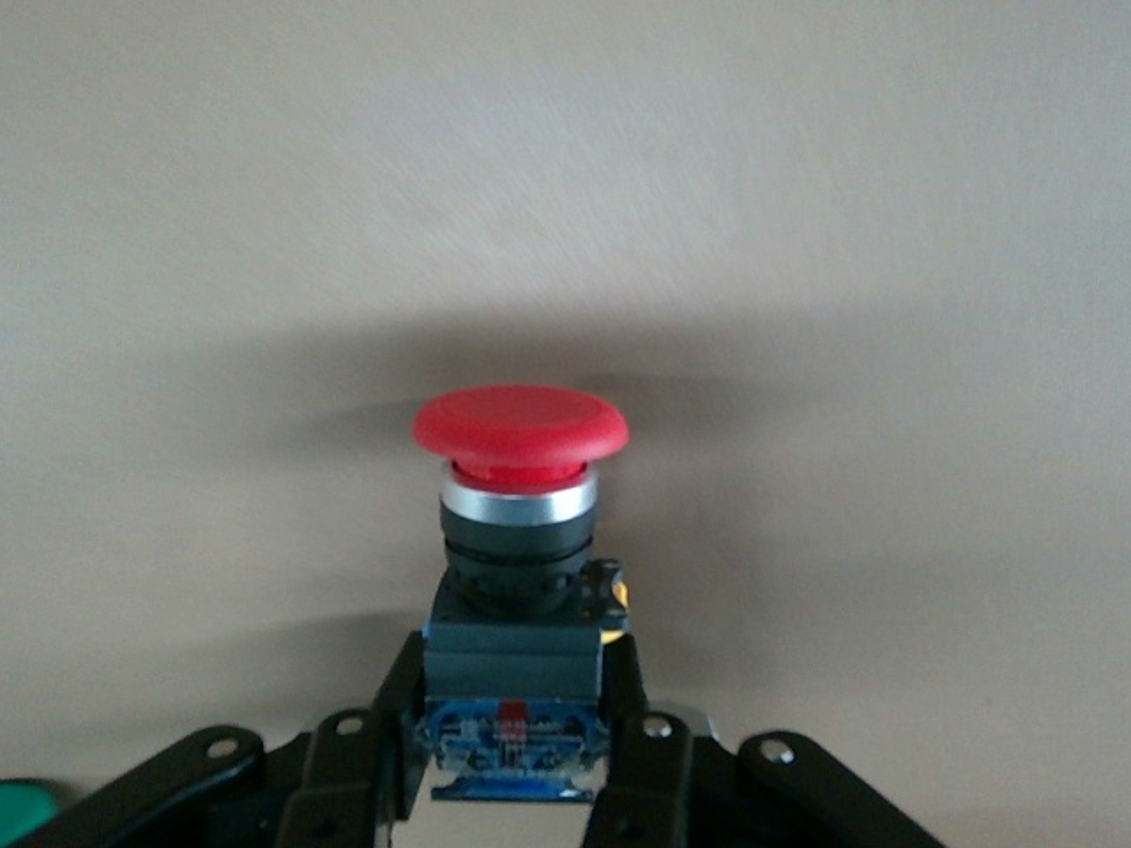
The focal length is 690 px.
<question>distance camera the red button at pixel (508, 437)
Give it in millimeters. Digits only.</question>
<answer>119</answer>
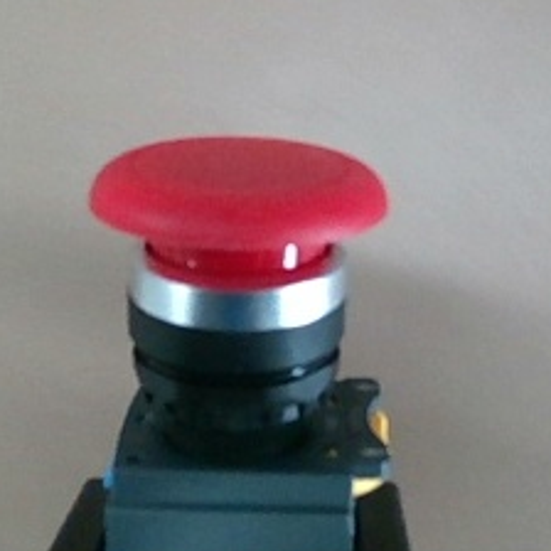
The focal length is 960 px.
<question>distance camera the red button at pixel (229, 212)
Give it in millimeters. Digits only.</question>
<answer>120</answer>
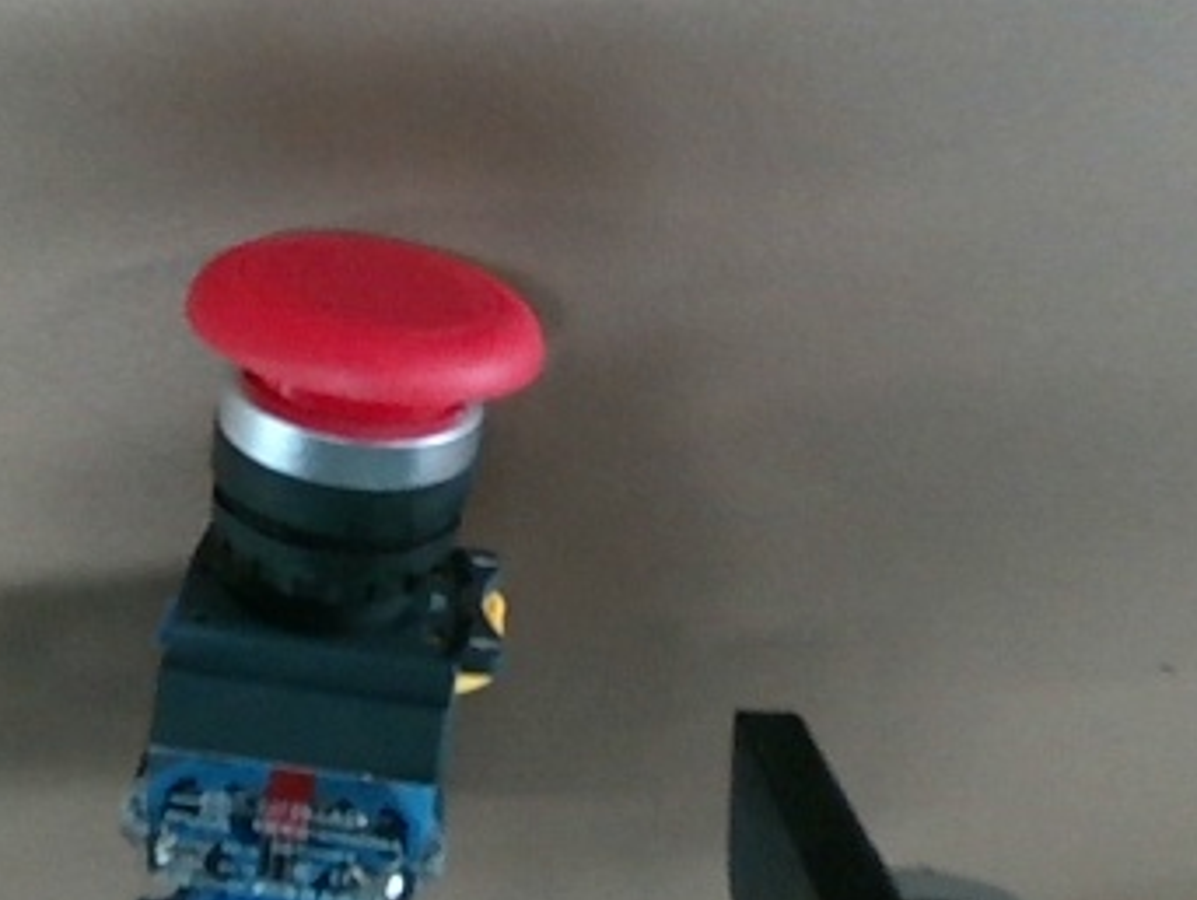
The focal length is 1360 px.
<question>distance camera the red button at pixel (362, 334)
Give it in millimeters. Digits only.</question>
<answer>145</answer>
